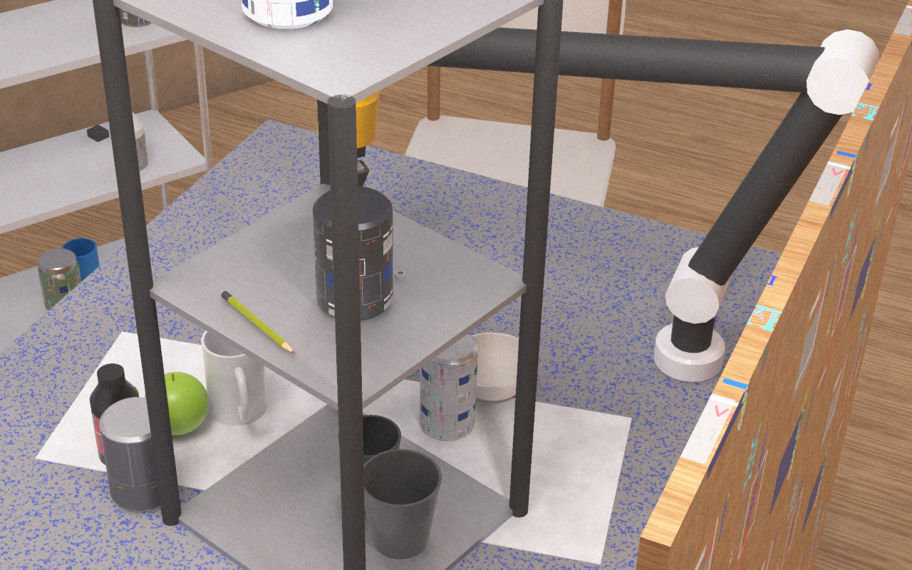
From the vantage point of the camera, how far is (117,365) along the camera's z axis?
1.663 meters

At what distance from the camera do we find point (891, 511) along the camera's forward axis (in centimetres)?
299.1

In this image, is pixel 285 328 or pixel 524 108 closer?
pixel 285 328

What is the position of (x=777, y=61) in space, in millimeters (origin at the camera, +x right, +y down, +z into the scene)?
(344, -239, 1590)

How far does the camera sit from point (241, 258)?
1492 millimetres

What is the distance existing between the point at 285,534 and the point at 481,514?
0.216 meters

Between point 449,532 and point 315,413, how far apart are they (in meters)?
0.251

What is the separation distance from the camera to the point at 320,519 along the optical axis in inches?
64.25

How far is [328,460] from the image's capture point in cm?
170.8

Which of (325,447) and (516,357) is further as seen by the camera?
(516,357)

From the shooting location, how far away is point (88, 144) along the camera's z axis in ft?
9.649

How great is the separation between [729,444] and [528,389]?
0.498 m

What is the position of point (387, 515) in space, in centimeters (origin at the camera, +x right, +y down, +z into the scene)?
(-7.0, 23.8, 153.6)

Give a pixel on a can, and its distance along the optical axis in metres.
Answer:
[130,454], 1.592 metres

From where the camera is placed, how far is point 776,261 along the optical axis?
6.778ft

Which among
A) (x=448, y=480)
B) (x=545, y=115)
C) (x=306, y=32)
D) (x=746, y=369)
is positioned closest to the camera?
(x=746, y=369)

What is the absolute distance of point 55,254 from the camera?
293.4 centimetres

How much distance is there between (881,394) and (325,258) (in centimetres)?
219.9
